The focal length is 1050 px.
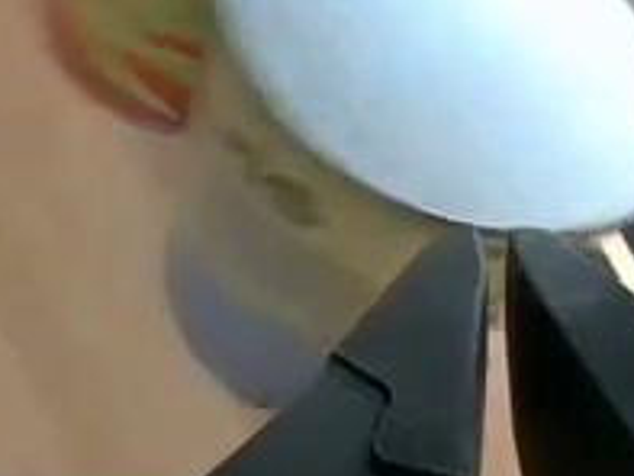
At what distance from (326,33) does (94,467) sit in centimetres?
10.4

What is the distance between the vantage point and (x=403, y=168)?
0.120 m

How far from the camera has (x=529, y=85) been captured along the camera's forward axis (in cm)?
13.0

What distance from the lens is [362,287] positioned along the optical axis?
0.141 meters

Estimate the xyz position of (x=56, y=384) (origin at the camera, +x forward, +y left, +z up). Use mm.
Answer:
(201, 47, -26)

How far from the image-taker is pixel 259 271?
0.152 m

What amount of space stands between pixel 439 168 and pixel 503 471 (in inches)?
4.19

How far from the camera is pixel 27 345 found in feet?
0.664

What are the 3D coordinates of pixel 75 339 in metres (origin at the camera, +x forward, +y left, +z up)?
(0.204, 0.044, -0.018)

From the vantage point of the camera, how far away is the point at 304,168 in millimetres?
124

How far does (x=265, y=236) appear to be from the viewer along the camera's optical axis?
14.4 centimetres

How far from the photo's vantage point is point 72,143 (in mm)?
219

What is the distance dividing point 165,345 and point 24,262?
3.1 cm

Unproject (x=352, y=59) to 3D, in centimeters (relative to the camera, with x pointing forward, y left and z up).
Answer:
(12.5, -0.4, 2.1)

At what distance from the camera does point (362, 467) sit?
63 mm
